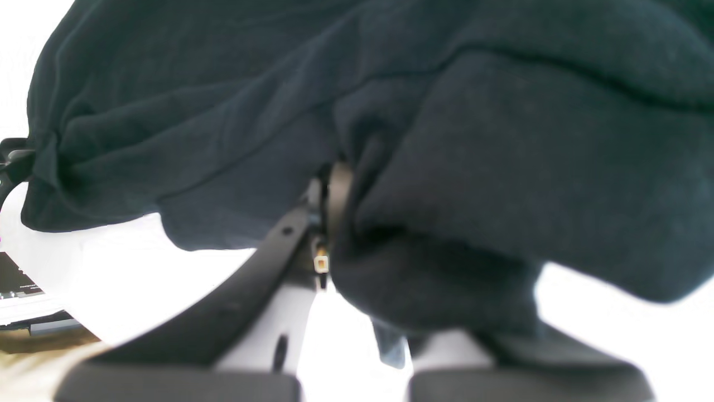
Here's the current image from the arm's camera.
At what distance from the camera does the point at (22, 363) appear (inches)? 26.5 in
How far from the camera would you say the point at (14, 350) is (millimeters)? 683 mm
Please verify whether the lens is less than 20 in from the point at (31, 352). No
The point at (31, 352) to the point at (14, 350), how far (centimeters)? 3.2 cm
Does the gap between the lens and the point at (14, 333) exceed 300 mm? Yes
